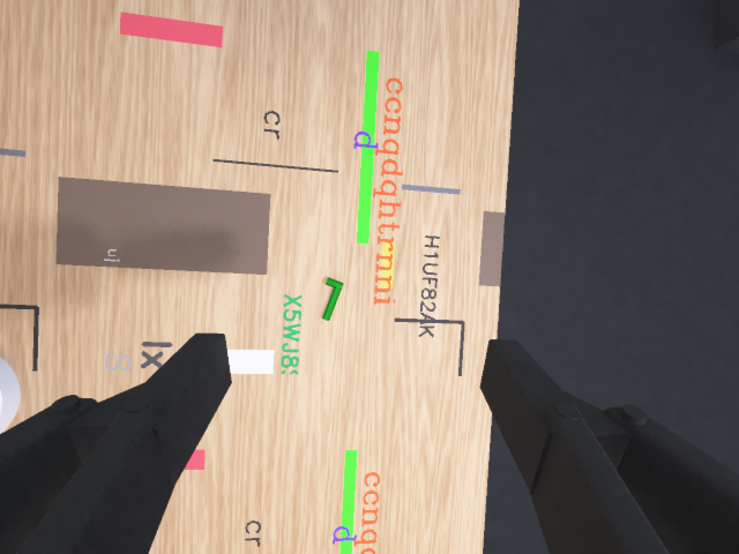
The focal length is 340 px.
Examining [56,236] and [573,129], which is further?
[573,129]

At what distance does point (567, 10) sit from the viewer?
3.717ft

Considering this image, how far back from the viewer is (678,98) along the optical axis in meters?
1.199

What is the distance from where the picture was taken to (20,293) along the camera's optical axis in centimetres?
29.8

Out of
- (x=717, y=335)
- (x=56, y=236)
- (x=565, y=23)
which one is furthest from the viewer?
(x=717, y=335)

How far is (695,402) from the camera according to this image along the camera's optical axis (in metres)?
1.253

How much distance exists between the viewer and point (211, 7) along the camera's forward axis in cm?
31.0

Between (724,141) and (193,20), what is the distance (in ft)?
5.696

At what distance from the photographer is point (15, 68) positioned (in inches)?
11.46

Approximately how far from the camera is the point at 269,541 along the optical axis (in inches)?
13.14

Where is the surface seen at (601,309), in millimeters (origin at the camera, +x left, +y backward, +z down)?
(-812, -1189, 115)

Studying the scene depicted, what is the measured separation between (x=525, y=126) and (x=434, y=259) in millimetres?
1026

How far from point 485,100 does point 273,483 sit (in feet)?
1.437

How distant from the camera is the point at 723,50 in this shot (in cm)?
120.6

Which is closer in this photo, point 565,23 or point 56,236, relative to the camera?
point 56,236

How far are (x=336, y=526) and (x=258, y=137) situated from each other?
1.282 ft

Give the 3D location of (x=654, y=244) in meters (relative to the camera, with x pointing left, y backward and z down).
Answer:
(-1.014, -1.207, -0.117)
